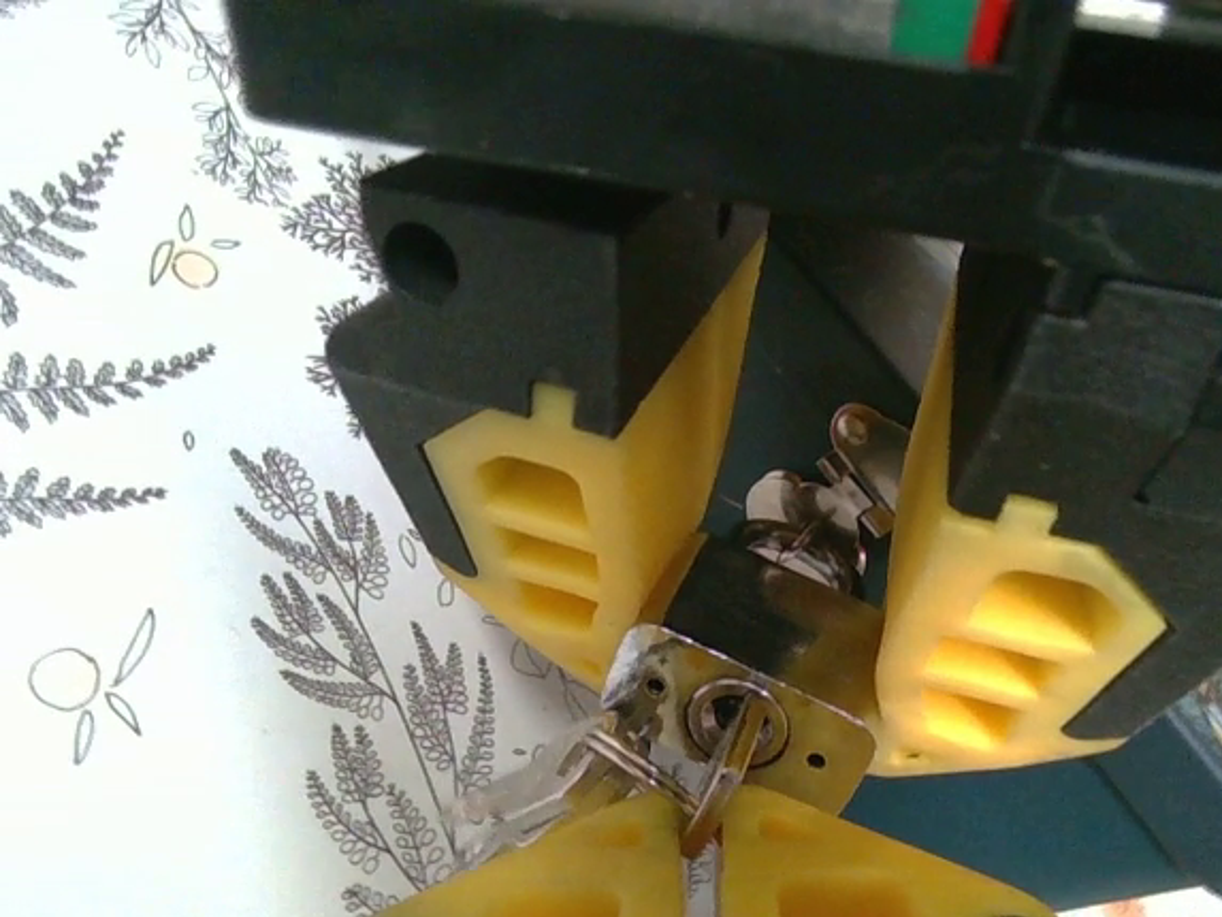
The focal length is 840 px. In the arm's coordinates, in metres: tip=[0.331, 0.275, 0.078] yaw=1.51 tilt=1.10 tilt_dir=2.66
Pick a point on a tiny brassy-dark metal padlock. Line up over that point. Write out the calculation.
Tiny brassy-dark metal padlock: at (807, 728)
Going straight down, the gripper lands at: (456, 879)
Error right in the image ~ 0.006 m
Error up in the image ~ 0.010 m
Image right, in the arm's axes = (cos(yaw), sin(yaw)) = (cos(1.51), sin(1.51)) = (0.061, 0.998)
Image up, in the arm's axes = (-sin(yaw), cos(yaw)) = (-0.998, 0.061)
Move = error right * image right + error up * image up = 0.006 * (0.061, 0.998) + 0.010 * (-0.998, 0.061) = (-0.010, 0.007) m
Target = tip + move = (0.331, 0.275) + (-0.010, 0.007) = (0.321, 0.282) m
Distance to move = sqrt((-0.010)**2 + 0.007**2) = 0.012 m
Lined up before moving (within 0.02 m)? 0.012 < 0.02, so yes
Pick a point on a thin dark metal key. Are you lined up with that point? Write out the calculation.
Thin dark metal key: at (736, 745)
Going straight down, the gripper lands at: (456, 879)
Error right in the image ~ -0.002 m
Error up in the image ~ 0.008 m
Image right, in the arm's axes = (cos(yaw), sin(yaw)) = (cos(1.51), sin(1.51)) = (0.061, 0.998)
Image up, in the arm's axes = (-sin(yaw), cos(yaw)) = (-0.998, 0.061)
Move = error right * image right + error up * image up = -0.002 * (0.061, 0.998) + 0.008 * (-0.998, 0.061) = (-0.008, -0.002) m
Target = tip + move = (0.331, 0.275) + (-0.008, -0.002) = (0.323, 0.273) m
Distance to move = sqrt((-0.008)**2 + (-0.002)**2) = 0.008 m
Lined up (within 0.02 m)? 0.008 < 0.02, so yes
